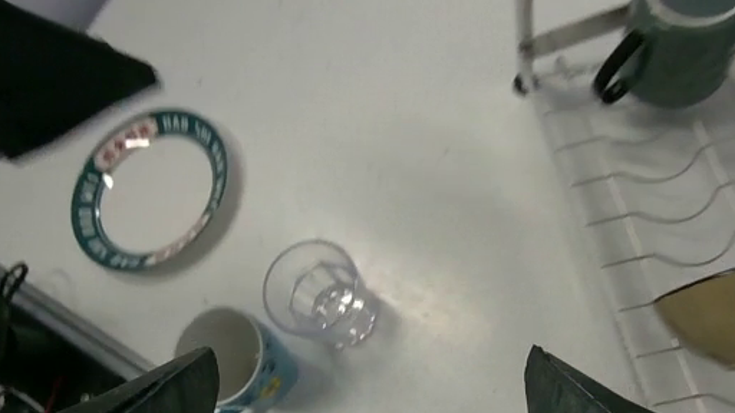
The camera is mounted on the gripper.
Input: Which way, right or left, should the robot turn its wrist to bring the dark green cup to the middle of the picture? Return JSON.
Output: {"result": "right"}
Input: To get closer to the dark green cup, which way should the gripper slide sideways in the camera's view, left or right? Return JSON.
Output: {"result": "right"}
